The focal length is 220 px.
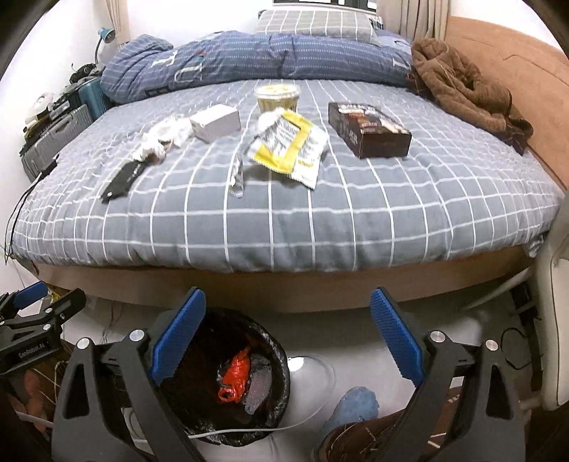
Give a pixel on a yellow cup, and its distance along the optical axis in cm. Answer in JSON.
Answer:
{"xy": [277, 96], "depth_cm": 32.3}

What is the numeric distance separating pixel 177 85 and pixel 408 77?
106.8 centimetres

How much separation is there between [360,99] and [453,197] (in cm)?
44.6

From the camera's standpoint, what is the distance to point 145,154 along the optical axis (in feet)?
0.965

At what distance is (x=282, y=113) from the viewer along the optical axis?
0.269 metres

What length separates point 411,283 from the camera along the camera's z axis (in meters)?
0.345

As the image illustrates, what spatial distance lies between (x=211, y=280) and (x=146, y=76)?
1.091 metres

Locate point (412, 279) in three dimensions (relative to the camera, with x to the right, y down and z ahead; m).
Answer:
(0.213, 0.083, 0.332)

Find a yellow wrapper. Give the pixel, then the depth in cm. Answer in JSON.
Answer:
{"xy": [290, 146], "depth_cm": 26.0}

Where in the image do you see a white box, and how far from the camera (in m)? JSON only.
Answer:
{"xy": [215, 122], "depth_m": 0.324}

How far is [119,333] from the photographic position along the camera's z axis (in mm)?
570

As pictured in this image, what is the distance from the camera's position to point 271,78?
2.507 ft

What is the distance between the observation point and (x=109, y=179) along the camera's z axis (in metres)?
0.274

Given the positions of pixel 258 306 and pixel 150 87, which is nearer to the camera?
pixel 258 306

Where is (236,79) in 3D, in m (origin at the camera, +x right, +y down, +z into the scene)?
(-0.227, -0.652, 0.756)

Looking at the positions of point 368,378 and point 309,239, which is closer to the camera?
point 309,239

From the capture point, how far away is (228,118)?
1.097 feet

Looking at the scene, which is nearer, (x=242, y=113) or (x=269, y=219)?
(x=269, y=219)

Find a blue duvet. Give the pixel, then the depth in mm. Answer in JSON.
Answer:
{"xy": [249, 59], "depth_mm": 676}

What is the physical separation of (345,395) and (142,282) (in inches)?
22.56

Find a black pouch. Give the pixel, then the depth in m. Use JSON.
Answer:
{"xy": [122, 177], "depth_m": 0.271}

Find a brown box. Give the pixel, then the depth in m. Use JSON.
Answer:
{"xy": [367, 129], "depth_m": 0.268}

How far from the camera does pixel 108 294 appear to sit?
0.381 meters
